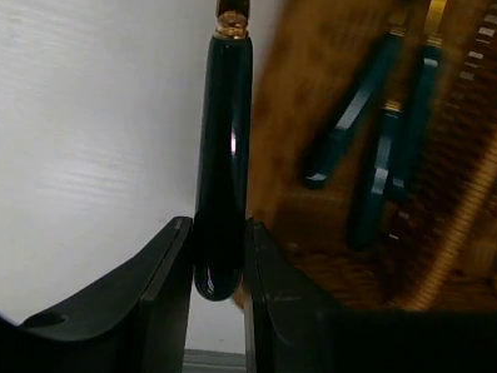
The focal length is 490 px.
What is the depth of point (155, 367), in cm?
10.2
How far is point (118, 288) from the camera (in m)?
0.090
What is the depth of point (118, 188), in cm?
24.5
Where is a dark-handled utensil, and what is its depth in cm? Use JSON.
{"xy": [218, 230], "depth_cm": 13.5}
